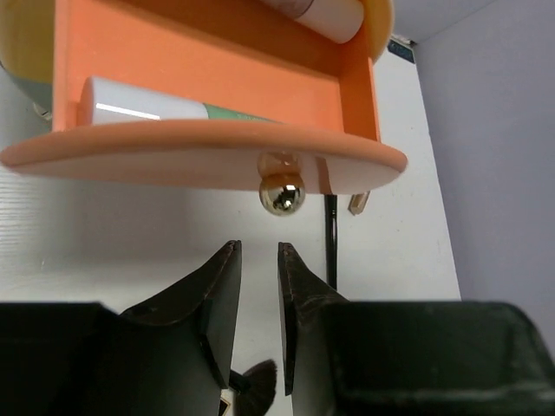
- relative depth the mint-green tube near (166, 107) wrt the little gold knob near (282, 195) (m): -0.022
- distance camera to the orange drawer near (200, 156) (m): 0.122
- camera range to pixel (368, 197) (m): 0.523
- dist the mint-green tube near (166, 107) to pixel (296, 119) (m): 0.106
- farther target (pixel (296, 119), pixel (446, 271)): pixel (446, 271)
